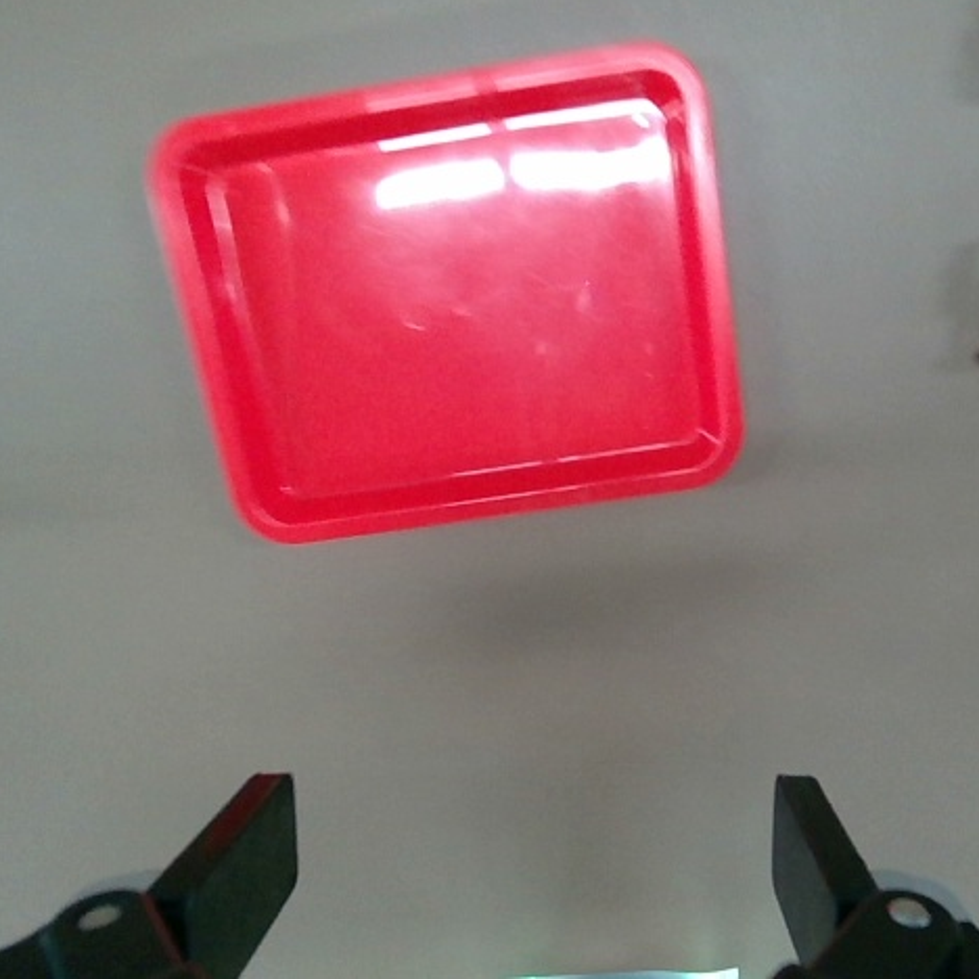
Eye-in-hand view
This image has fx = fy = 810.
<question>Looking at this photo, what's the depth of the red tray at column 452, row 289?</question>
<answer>~51.3 cm</answer>
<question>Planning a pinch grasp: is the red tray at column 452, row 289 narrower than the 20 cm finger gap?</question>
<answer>no</answer>
